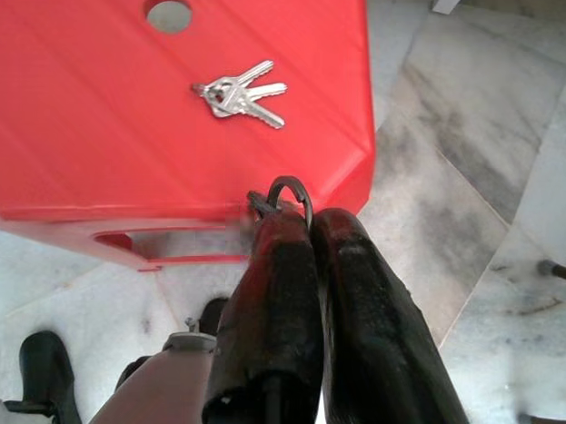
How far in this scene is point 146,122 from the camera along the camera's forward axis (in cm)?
22.4

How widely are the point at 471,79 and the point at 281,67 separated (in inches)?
25.67

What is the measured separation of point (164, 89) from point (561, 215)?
77.1 cm

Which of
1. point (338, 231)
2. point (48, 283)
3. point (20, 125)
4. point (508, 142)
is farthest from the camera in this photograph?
point (508, 142)

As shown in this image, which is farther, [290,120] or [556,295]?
[556,295]

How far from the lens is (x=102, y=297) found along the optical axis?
24.44 inches

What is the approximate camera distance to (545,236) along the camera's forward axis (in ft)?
2.265

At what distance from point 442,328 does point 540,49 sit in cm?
61.4

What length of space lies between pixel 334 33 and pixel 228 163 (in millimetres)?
114

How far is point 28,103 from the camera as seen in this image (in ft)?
0.729

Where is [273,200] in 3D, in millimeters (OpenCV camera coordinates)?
(-4, -5, 140)

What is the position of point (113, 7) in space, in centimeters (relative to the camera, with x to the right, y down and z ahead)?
(-11.0, -13.2, 23.4)

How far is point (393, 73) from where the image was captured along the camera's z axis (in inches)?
28.49

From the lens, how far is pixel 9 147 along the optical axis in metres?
0.218

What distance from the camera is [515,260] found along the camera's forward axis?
679mm

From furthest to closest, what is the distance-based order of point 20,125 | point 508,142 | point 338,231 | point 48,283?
1. point 508,142
2. point 48,283
3. point 20,125
4. point 338,231

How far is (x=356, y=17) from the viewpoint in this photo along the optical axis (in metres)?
0.247

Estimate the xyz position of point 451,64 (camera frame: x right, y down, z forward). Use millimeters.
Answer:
(342, -300, 737)

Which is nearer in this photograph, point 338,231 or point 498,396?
point 338,231

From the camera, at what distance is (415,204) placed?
2.236ft

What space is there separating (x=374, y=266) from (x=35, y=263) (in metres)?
0.711

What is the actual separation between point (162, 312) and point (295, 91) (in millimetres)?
508
